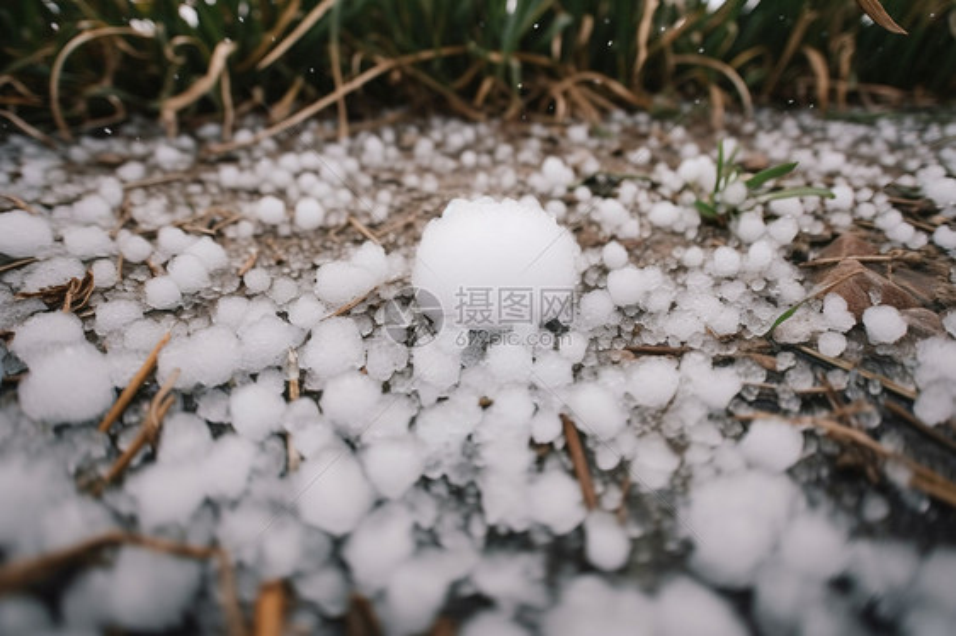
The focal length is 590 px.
physical length of the small green sprout:
0.043 m
true distance the large white hailstone at (x=497, y=264) to the dry plant stem at (x=339, y=94):
0.136 m
width of the large white hailstone at (x=497, y=264):
0.039 m
point-to-point distance the small green sprout at (x=749, y=186)–the brown leaf at (x=866, y=288):
0.045 m
the dry plant stem at (x=339, y=94) depth estimate:
0.232 m
